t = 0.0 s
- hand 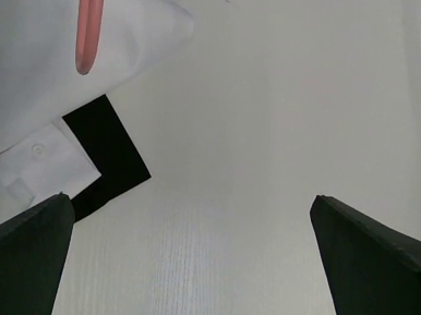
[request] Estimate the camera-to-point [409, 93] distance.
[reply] ~52.0 centimeters
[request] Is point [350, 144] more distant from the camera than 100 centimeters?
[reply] nope
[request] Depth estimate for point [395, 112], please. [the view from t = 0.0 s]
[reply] ~51.0 centimeters
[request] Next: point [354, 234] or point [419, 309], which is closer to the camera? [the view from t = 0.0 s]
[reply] point [419, 309]
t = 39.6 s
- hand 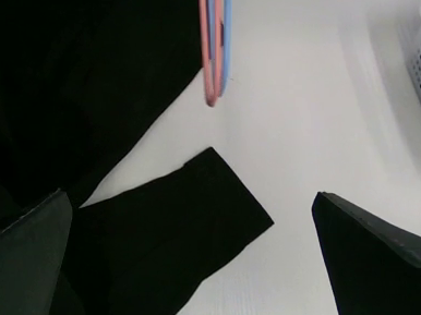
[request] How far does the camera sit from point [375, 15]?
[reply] ~67.1 centimeters
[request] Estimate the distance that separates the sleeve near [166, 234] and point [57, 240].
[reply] ~35.7 centimeters
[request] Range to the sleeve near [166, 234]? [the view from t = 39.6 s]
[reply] ~48.8 centimeters
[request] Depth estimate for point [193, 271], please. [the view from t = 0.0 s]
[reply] ~41.7 centimeters
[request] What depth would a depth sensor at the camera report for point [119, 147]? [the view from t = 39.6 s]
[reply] ~50.9 centimeters
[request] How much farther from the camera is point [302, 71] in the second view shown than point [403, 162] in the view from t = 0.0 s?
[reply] 10.6 centimeters
